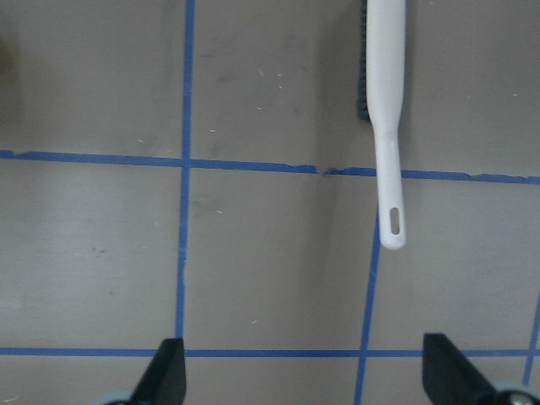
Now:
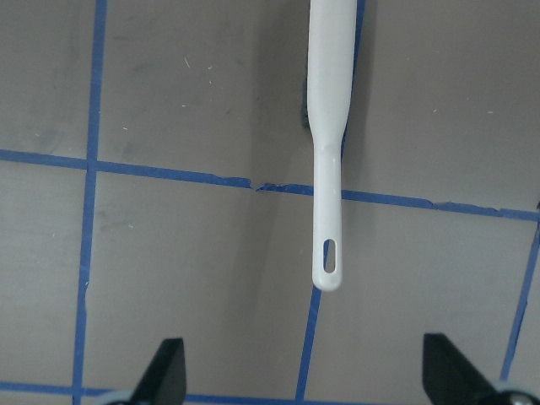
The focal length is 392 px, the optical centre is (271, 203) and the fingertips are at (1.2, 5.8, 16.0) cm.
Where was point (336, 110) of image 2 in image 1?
[393, 102]
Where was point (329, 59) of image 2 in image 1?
[385, 60]
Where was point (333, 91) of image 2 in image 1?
[390, 87]
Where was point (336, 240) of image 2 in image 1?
[399, 208]
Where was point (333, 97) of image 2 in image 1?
[390, 91]
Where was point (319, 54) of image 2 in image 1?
[377, 55]
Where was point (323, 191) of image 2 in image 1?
[385, 169]
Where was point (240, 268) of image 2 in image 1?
[310, 241]
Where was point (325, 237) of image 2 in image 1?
[389, 206]
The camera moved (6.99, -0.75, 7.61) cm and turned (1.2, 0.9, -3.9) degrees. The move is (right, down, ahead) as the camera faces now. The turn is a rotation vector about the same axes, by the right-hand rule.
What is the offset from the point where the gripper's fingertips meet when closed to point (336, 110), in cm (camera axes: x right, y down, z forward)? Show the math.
Match in image 1: (393, 102)
Lens distortion: small
Corrected for the turn = (393, 102) rotated by (-1.2, -0.9, 3.9) degrees = (392, 119)
Parallax in x = 392 - 336 = 56 px
Pixels from centre = 392 - 271 = 121 px
Depth = (focal length * move right - pixels from centre * move ahead) / parallax = (392 * 6.99 - 121 * 7.61) / 56 = (2740.08 - 920.81) / 56 = 1819.27 / 56 = 32.5 cm
Right of the camera = (x - centre x) * depth / focal length = (336 - 271) * 32.5 / 392 = 5.4 cm
Down from the camera = (y - centre y) * depth / focal length = (110 - 203) * 32.5 / 392 = -7.7 cm
From the fingertips = (right, down, depth) - fingertips = (5.4, -7.7, 32.5) - (1.2, 5.8, 16.0) = (4.2, -13.5, 16.5) cm
Between the fingers? no
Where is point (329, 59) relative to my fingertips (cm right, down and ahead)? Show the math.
Match in image 1: (385, 60)
Lens distortion: small
Corrected for the turn = (385, 60) rotated by (-1.2, -0.9, 3.9) degrees = (387, 78)
Parallax in x = 387 - 329 = 58 px
Pixels from centre = 387 - 271 = 116 px
Depth = (focal length * move right - pixels from centre * move ahead) / parallax = (392 * 6.99 - 116 * 7.61) / 58 = (2740.08 - 882.76) / 58 = 1857.32 / 58 = 32.0 cm
Right of the camera = (x - centre x) * depth / focal length = (329 - 271) * 32.0 / 392 = 4.7 cm
Down from the camera = (y - centre y) * depth / focal length = (59 - 203) * 32.0 / 392 = -11.8 cm
From the fingertips = (right, down, depth) - fingertips = (4.7, -11.8, 32.0) - (1.2, 5.8, 16.0) = (3.5, -17.6, 16.0) cm
Between the fingers? no
